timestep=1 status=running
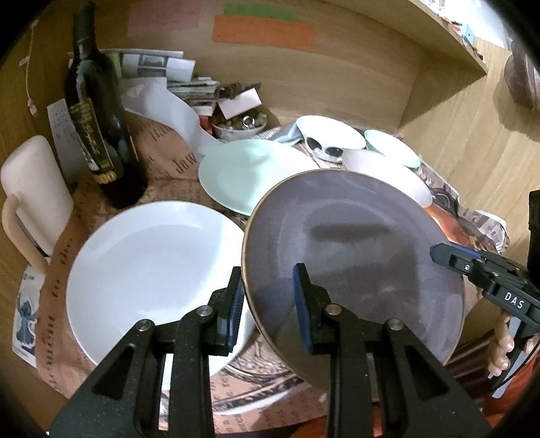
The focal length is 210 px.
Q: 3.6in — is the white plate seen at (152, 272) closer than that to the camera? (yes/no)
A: No
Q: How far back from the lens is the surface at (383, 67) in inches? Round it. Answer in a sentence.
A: The photo places the surface at (383, 67) at a depth of 14in.
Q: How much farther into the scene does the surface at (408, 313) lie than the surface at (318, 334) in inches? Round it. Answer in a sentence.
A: The surface at (408, 313) sits deeper in the scene than the surface at (318, 334), by 2in.
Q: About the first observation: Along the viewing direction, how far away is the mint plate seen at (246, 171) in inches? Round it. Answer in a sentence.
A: The estimated depth of the mint plate seen at (246, 171) from the camera is 12in.
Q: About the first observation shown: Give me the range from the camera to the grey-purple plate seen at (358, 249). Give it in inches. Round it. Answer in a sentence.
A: The photo places the grey-purple plate seen at (358, 249) at a depth of 6in.
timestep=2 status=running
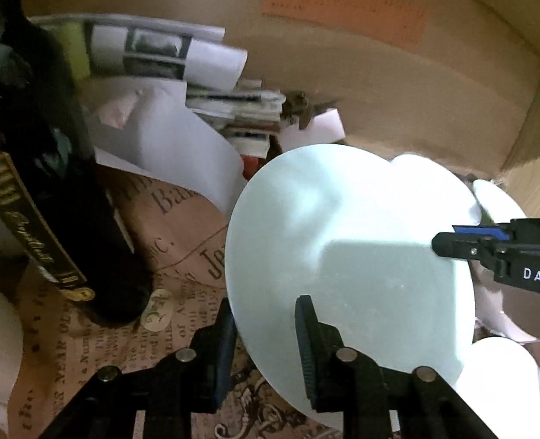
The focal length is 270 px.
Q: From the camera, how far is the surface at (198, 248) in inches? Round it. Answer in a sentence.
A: The camera's distance to the surface at (198, 248) comes out to 8in.
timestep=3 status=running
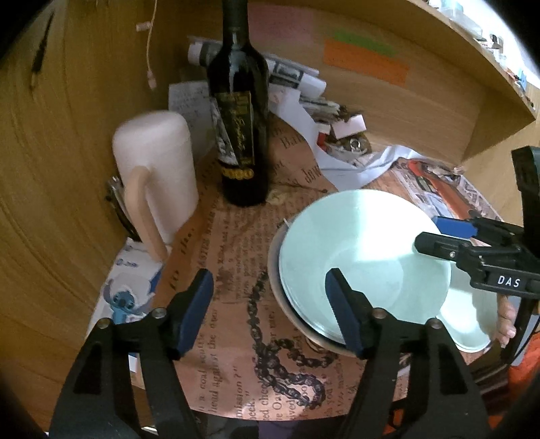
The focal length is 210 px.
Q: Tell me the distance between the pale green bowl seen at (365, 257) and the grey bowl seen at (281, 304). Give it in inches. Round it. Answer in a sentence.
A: The distance separating the pale green bowl seen at (365, 257) and the grey bowl seen at (281, 304) is roughly 4in.
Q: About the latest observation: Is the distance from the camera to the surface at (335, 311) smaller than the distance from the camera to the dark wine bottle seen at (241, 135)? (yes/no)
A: Yes
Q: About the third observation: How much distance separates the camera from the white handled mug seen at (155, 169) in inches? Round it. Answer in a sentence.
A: From the lens, the white handled mug seen at (155, 169) is about 6in away.
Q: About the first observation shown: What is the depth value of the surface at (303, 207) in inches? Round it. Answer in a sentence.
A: The photo places the surface at (303, 207) at a depth of 6in.
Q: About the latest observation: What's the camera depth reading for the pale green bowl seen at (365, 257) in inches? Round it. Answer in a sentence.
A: The range from the camera to the pale green bowl seen at (365, 257) is 7in.
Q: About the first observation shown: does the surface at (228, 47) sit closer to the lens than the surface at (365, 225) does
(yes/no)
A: No
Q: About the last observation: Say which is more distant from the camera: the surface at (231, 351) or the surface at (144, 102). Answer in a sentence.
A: Of the surface at (231, 351) and the surface at (144, 102), the one sitting further away is the surface at (144, 102).
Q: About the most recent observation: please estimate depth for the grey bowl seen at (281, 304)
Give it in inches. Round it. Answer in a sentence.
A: The camera's distance to the grey bowl seen at (281, 304) comes out to 5in.
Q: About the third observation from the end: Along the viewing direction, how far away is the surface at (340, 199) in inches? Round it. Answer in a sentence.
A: The camera's distance to the surface at (340, 199) comes out to 7in.
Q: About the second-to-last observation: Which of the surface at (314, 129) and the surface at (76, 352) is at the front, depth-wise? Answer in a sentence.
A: Between the surface at (76, 352) and the surface at (314, 129), the nearer to the camera turns out to be the surface at (76, 352).
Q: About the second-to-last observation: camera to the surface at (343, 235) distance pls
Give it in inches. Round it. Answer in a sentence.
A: The z-distance from the camera to the surface at (343, 235) is 6in.
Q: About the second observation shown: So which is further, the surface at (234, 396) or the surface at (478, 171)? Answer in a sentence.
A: Between the surface at (234, 396) and the surface at (478, 171), the one lying at greater depth is the surface at (478, 171).
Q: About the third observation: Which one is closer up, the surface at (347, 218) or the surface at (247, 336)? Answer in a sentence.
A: Comparing how far the surface at (347, 218) and the surface at (247, 336) are from the camera, the nearer is the surface at (247, 336).
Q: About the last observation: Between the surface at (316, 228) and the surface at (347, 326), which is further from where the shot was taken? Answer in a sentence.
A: Depth comparison of the surface at (347, 326) and the surface at (316, 228): the farther is the surface at (316, 228).
